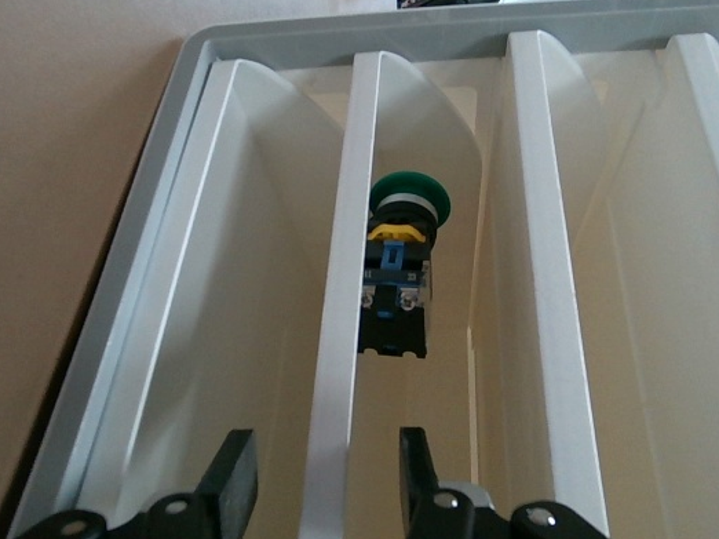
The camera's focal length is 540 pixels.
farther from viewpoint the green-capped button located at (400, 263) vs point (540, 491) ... green-capped button located at (400, 263)
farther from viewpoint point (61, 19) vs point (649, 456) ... point (649, 456)
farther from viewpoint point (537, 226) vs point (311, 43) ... point (311, 43)
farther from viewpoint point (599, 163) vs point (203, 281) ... point (599, 163)
